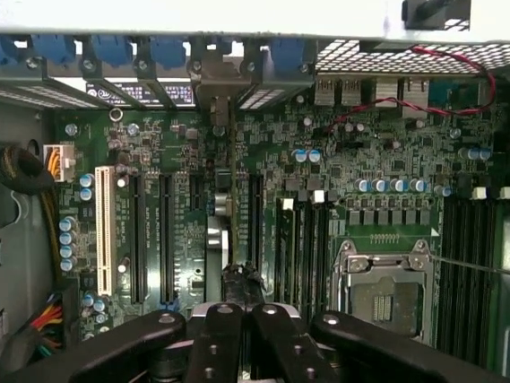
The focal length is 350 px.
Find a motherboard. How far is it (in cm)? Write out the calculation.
Location: (353, 213)
Endpoints: (60, 204), (499, 220)
Span in pixels = sqrt((499 - 60)**2 + (220 - 204)**2) = 439 px
True span ~ 31.4 cm
Distance = focal length * true span / span in pixels = 350 * 31.4 / 439 = 25.0 cm
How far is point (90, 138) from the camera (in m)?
0.240
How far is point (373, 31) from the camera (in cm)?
9.5
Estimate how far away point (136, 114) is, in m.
0.241
